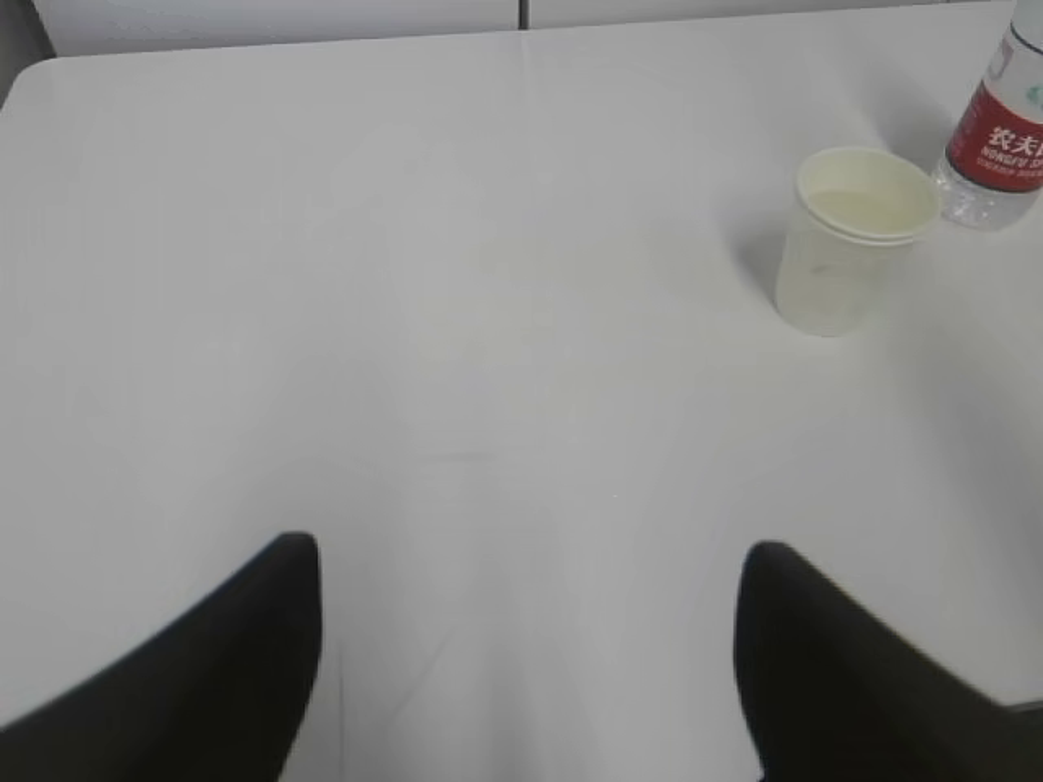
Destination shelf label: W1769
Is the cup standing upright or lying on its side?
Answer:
The cup is standing upright.
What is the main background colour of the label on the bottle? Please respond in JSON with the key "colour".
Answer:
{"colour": "red"}
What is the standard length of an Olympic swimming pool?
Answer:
50 metres
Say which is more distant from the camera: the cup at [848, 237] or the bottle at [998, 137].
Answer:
The bottle.
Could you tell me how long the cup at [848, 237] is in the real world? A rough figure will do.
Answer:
10 cm.
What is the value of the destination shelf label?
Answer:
W1769
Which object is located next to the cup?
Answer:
A plastic bottle is located next to the cup.
